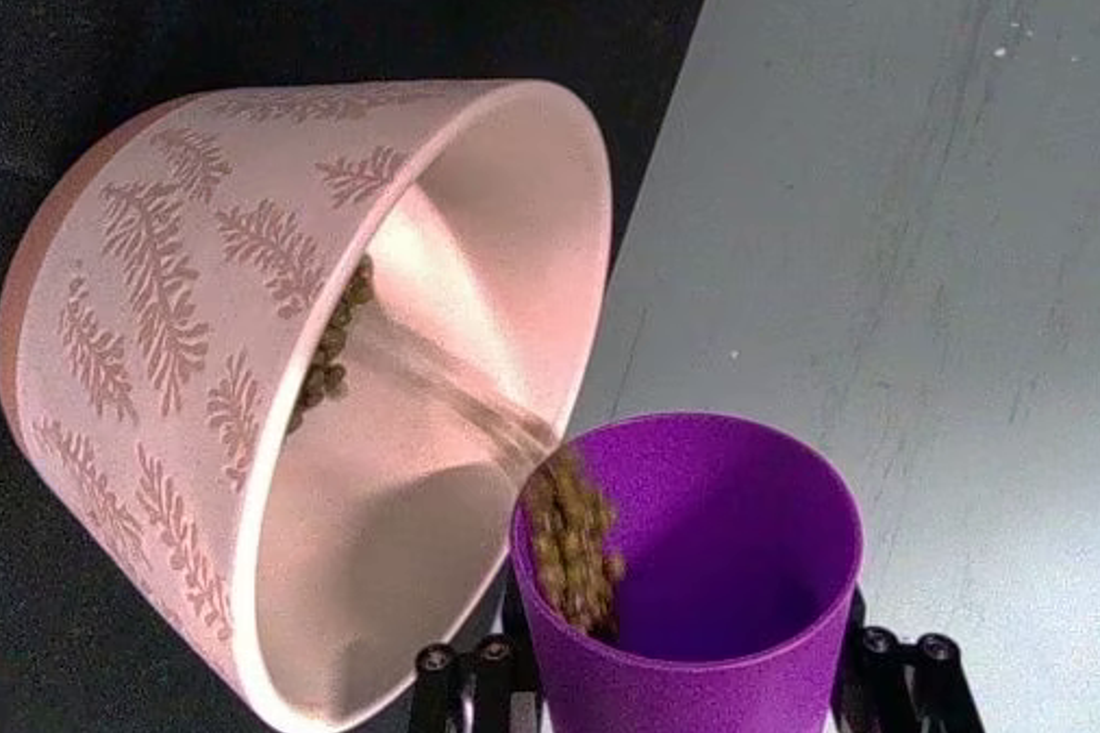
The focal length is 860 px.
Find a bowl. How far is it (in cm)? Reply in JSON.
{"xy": [188, 292], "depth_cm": 12.9}
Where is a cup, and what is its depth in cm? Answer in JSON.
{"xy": [690, 581], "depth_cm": 16.3}
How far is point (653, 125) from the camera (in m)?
0.483
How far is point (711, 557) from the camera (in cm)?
16.1
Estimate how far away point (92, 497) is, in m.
0.143
